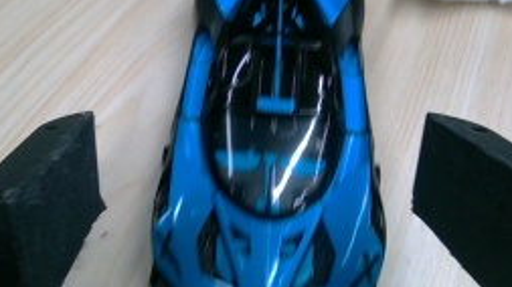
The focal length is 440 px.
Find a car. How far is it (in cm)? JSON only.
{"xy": [268, 231], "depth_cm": 12.3}
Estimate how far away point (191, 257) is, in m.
0.121
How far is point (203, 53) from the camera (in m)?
0.156
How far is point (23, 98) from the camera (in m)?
0.176
